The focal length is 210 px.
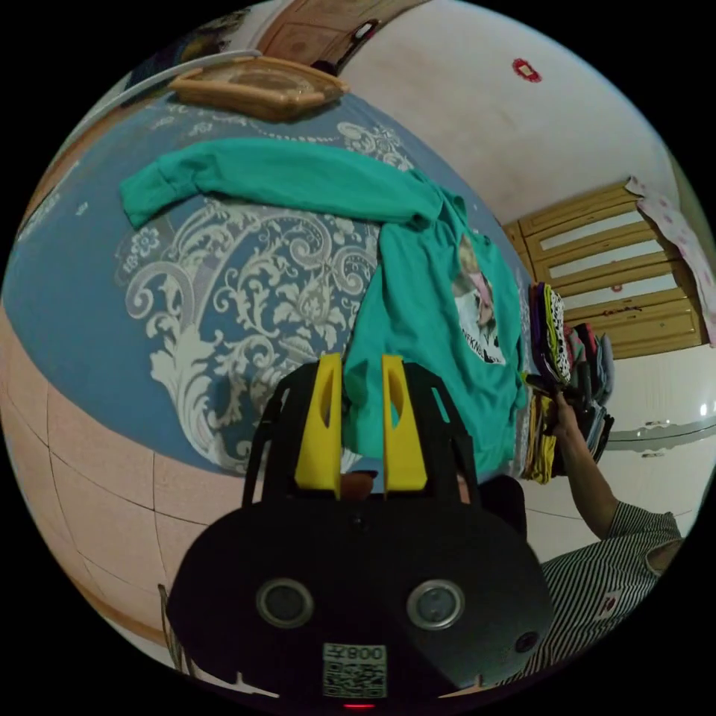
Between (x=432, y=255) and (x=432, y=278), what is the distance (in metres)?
0.06

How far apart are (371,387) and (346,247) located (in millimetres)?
237

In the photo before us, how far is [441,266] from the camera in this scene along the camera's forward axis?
1.475 ft

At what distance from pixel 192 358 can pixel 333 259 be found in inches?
9.77

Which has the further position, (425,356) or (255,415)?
(425,356)

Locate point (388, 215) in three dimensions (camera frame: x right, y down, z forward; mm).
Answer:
(52, -297, 354)

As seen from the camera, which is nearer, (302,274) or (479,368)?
(302,274)

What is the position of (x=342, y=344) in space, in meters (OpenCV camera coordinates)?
(-0.028, -0.030, 0.305)

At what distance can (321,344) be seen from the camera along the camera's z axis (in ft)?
0.94

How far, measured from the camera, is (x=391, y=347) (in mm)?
340

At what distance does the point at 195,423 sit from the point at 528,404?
113.1cm

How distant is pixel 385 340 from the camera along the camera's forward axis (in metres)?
0.34

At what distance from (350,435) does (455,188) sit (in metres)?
0.93

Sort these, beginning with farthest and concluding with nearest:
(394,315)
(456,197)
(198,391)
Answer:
(456,197) → (394,315) → (198,391)

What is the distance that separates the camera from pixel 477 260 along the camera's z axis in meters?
0.58

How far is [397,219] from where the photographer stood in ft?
1.21

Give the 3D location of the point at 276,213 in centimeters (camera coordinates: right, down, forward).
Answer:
(-13.4, -23.6, 26.3)

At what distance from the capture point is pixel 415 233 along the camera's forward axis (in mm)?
412

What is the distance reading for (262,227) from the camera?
0.25 meters

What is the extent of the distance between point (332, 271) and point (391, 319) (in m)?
0.13

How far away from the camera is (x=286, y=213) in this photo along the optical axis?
27.2 centimetres

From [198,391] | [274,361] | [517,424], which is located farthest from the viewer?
[517,424]

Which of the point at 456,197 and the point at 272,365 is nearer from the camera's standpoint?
the point at 272,365
